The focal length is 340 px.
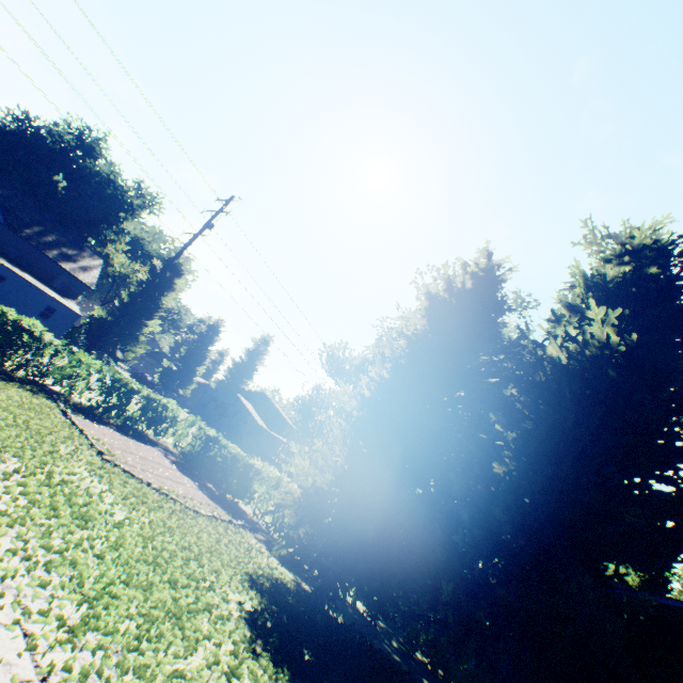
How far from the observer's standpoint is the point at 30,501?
5297 mm

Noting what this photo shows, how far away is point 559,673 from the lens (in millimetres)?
5660

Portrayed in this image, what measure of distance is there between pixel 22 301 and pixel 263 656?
44.1 metres

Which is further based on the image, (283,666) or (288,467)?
(288,467)

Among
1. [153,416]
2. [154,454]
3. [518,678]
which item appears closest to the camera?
[518,678]

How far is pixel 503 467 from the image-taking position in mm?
8641

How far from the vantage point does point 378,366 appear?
37.0 feet

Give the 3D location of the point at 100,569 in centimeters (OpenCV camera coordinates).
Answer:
(-339, 321, 482)

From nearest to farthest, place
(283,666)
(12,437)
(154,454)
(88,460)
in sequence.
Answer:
1. (283,666)
2. (12,437)
3. (88,460)
4. (154,454)

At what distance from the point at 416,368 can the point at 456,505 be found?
12.5 feet

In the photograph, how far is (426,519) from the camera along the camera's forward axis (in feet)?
28.4

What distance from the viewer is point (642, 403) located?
6836 mm

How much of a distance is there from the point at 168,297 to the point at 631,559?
44672 mm

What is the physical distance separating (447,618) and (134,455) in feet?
35.0

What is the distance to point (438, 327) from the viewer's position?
1040 centimetres

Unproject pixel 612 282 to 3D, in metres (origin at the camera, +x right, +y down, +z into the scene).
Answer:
(7.04, -1.54, 8.89)

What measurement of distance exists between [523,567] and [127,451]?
1196 centimetres

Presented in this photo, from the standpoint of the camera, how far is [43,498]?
5.64 m

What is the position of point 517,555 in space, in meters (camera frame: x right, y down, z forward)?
(3.79, 4.62, 7.37)

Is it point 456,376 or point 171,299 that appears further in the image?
point 171,299

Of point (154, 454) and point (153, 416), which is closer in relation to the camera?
point (154, 454)

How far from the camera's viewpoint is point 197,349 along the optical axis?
2256 inches

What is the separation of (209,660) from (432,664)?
746 cm
